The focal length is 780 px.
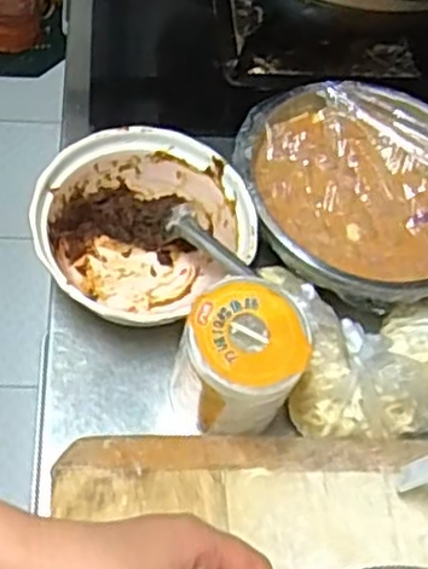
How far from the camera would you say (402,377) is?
25.06 inches

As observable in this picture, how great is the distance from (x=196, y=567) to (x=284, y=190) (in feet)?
1.184

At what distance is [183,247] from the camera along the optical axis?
27.82 inches

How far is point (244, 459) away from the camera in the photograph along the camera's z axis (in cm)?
60.3

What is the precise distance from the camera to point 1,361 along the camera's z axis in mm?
1434

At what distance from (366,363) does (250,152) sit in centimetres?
19.6

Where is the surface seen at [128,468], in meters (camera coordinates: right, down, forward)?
(-0.063, 0.127, 0.587)

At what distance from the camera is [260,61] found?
0.808 metres

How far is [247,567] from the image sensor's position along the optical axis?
413 millimetres

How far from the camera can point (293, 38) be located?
2.597 feet

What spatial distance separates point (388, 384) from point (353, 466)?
0.066m

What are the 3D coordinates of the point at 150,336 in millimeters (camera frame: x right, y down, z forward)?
(-54, 41, 664)

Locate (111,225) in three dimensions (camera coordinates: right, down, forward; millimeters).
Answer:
(-91, -53, 691)

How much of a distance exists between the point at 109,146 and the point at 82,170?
0.032 meters

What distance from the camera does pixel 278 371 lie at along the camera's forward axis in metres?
0.545

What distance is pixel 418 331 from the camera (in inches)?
27.15
